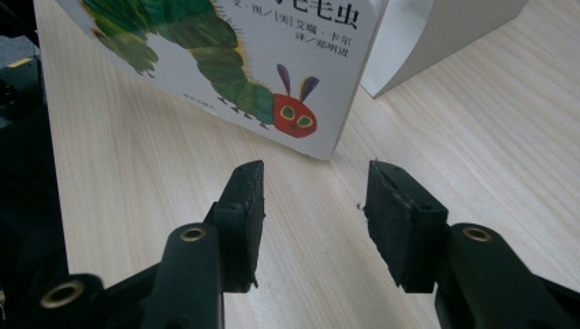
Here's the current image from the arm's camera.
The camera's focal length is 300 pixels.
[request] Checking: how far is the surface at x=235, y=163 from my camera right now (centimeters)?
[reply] 21.7cm.
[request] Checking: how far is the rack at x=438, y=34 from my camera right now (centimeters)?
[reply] 19.5cm.
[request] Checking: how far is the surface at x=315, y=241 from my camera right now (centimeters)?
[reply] 18.7cm.
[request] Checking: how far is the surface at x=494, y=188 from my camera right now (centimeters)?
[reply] 18.5cm.
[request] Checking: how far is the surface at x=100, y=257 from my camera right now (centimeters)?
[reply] 20.4cm.
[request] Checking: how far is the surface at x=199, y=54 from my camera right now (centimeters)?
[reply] 15.6cm.
